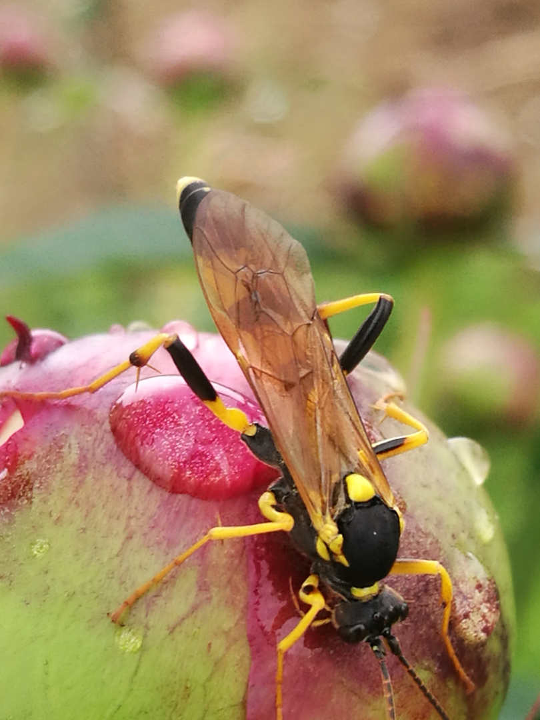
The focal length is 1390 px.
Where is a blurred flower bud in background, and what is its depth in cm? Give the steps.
Pixel: (426, 164)
Endpoints: (339, 170), (513, 157)
Apparent size = √((513 − 339)² + (170 − 157)²) = 174 px
Physical size ≈ 2.5 cm
Distance from the camera = focal length × physical size / apparent size = 1390 × 2.5 / 174 = 20.0 cm
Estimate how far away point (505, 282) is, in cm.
26.1
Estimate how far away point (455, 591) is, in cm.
11.0
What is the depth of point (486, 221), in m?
0.206
